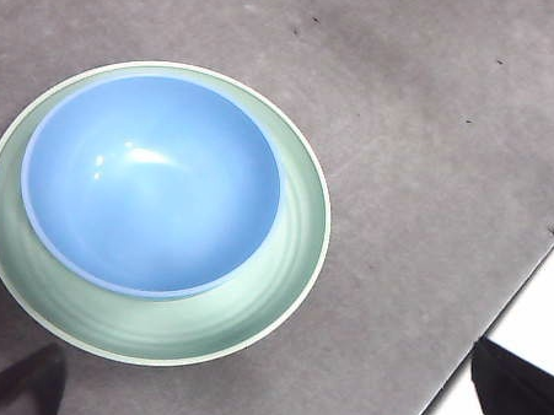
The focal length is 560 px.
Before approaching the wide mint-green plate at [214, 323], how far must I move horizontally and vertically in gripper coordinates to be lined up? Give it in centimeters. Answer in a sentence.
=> The alignment correction needed for the wide mint-green plate at [214, 323] in gripper coordinates is 3.2 cm left and 8.6 cm down.
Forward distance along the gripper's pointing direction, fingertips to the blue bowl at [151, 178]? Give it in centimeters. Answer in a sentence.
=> To be level with the blue bowl at [151, 178], the gripper must still advance 23.5 cm.
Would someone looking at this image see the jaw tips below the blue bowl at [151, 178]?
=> Yes.
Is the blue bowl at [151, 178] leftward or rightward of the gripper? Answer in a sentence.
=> Measured against the claw, the blue bowl at [151, 178] lies left.
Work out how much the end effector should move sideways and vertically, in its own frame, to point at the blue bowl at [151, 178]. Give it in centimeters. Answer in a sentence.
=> In the end effector's frame, pointing the fingers straight at the blue bowl at [151, 178] calls for a shift of 7.6 cm left and 2.6 cm down.
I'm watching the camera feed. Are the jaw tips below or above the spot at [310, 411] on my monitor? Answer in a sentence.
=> In the image, the jaw tips are above the spot at [310, 411].
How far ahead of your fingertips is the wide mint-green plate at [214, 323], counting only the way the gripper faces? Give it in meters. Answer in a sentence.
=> Depth-wise, along the approach, the wide mint-green plate at [214, 323] lies in front of the fingers by 0.159 m.
